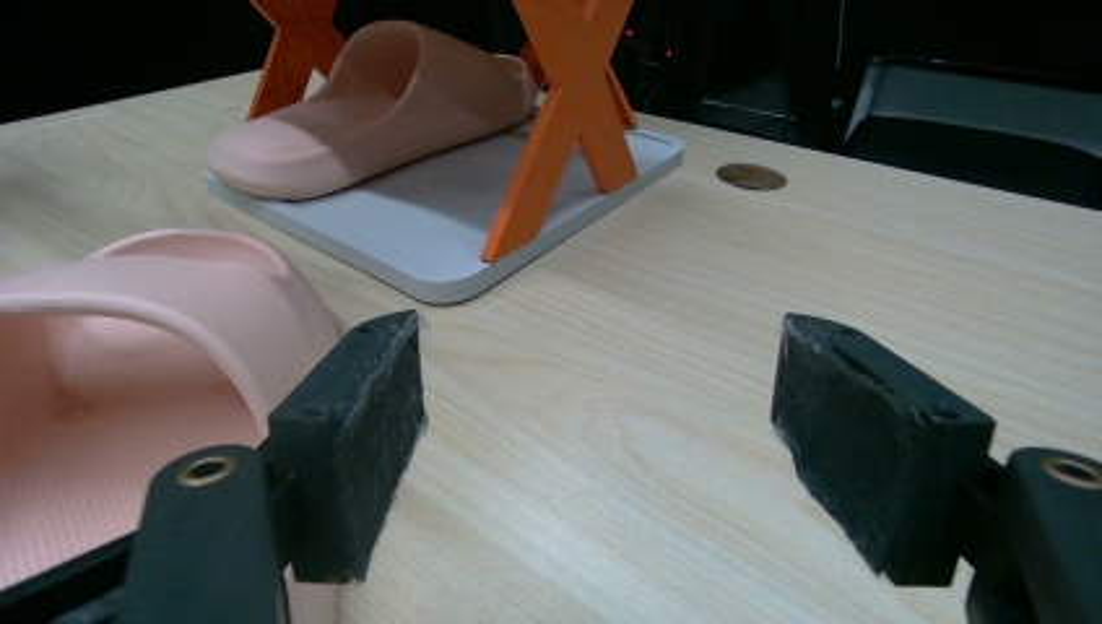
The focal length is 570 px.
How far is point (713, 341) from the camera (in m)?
0.252
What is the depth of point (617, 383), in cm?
23.0
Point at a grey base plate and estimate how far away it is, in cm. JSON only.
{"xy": [404, 227], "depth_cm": 30.9}
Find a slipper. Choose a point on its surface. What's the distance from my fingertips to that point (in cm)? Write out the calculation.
Where the fingertips would meet: at (594, 344), depth ~ 11.2 cm
Slipper: at (419, 94), depth ~ 37.0 cm
Ahead = object depth - fingertip depth = 37.0 - 11.2 = 25.8 cm
Right of the fingertips ~ -9.4 cm
Down from the fingertips ~ -14.9 cm
Distance = sqrt(ahead**2 + right**2 + down**2) = sqrt(25.8**2 + (-9.4)**2 + (-14.9)**2) = 31.2 cm
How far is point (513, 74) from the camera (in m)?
0.437
